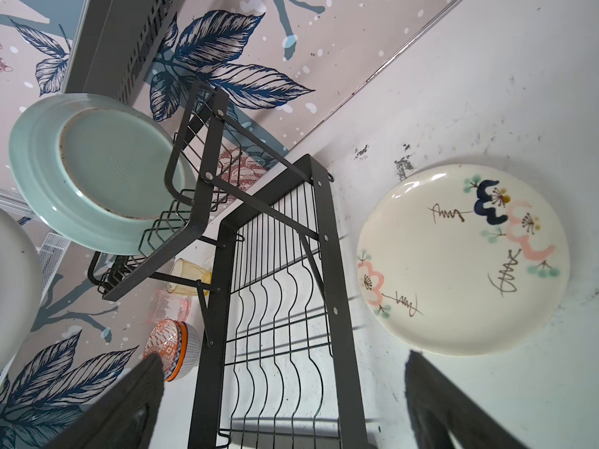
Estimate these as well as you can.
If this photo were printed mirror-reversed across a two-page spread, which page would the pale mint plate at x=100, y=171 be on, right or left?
Right.
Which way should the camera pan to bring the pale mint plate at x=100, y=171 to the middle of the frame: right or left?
Left.
